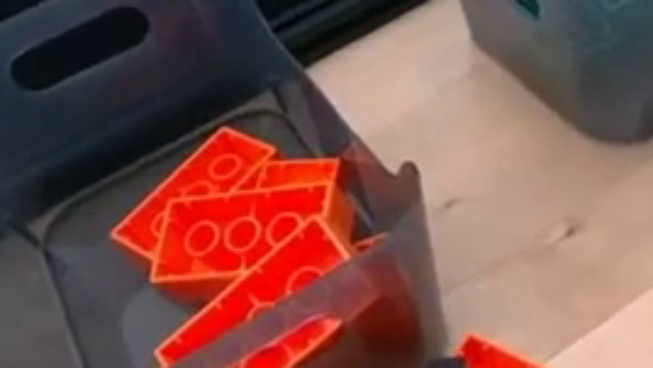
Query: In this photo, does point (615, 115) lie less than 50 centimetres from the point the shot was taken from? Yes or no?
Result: yes
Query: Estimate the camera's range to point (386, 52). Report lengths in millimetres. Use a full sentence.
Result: From the lens, point (386, 52) is about 390 millimetres away.
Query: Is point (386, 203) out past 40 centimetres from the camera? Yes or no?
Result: no
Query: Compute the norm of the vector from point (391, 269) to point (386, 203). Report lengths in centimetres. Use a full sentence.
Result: The 3D distance between point (391, 269) and point (386, 203) comes to 5.5 centimetres.
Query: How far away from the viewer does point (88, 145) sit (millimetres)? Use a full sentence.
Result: The estimated depth of point (88, 145) from the camera is 376 millimetres.
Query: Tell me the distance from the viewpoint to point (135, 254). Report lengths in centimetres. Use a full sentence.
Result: In camera coordinates, point (135, 254) has a depth of 31.6 centimetres.
